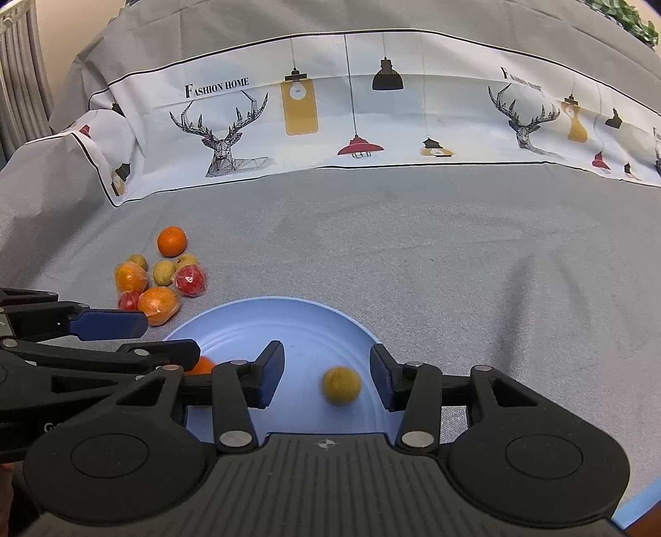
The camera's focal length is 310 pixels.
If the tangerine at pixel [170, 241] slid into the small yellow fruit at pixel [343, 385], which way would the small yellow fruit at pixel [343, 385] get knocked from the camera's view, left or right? right
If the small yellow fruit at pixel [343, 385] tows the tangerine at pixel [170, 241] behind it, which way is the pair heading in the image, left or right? right
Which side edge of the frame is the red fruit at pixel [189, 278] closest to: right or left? left
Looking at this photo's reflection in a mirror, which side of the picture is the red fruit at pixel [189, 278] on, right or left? right
